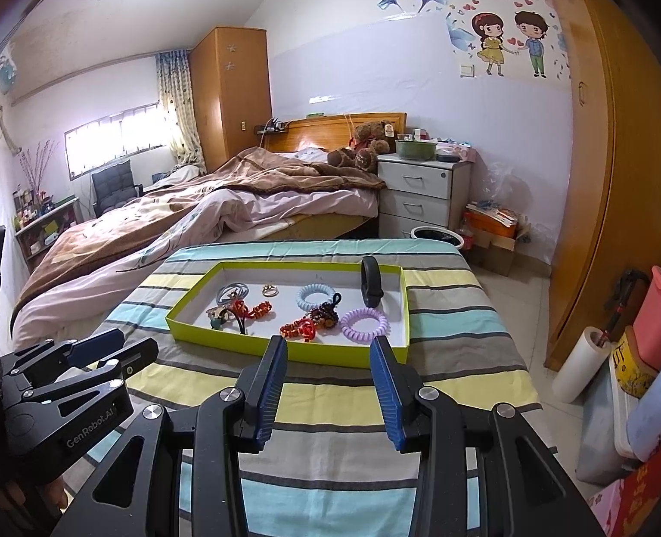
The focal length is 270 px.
Check whether point [420, 329] lies at a greater depth than point [167, 169].
Answer: No
I'd like the distance from the camera to point [220, 347]. Answer in millimeters. Just the number.
Answer: 272
Any idea how far point [167, 169] is from point [220, 347], in millimeters? Just the number.
Answer: 2940
Roughly how far is point [362, 398] from point [159, 229] in the actual scene, in millimeters? Just the number.
Answer: 975
Distance of point [362, 398] from the lens, in millimeters? Just the number.
Answer: 216
Say whether point [213, 418] is located less than 30 mm from the camera that shot this.
Answer: No
How far back from the lens is point [171, 117], in millimeters? Just the number.
Answer: 2139
Let me know the depth of point [159, 229]. Answer in millimeters. Just the number.
Answer: 857
